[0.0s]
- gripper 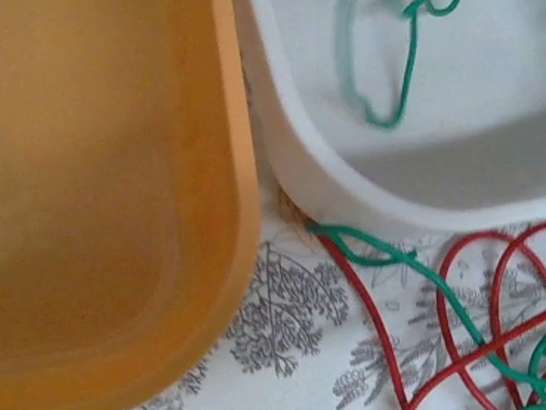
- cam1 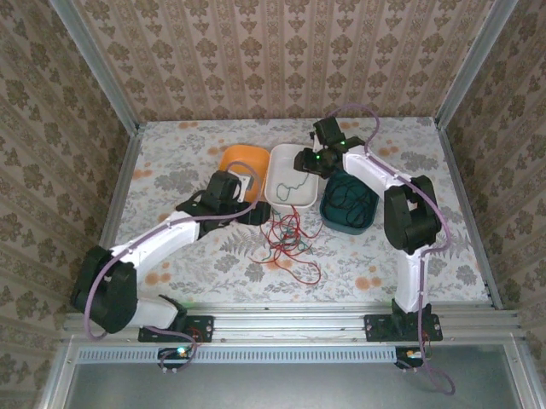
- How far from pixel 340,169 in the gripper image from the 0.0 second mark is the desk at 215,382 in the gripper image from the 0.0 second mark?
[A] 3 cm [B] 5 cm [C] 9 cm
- C
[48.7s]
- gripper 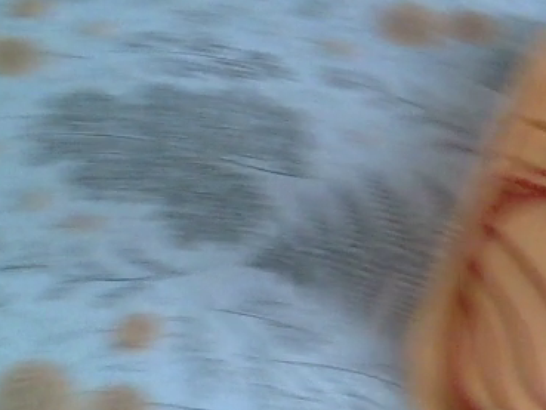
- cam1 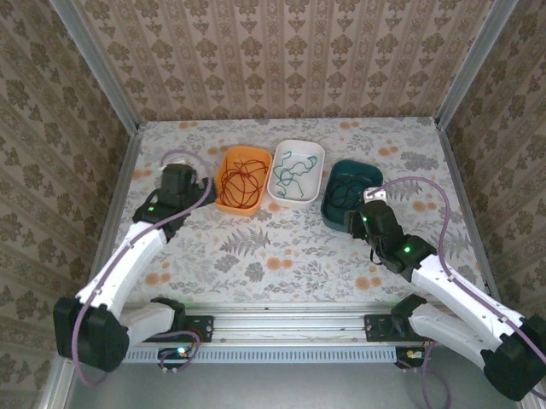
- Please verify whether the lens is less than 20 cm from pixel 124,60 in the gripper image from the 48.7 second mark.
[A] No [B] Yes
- A
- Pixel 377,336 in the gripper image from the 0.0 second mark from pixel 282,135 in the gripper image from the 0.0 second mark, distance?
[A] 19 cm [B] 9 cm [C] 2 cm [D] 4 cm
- B
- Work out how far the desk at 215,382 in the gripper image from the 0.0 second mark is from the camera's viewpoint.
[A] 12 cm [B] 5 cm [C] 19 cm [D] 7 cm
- C
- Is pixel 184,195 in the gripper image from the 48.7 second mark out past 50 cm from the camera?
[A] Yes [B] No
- B
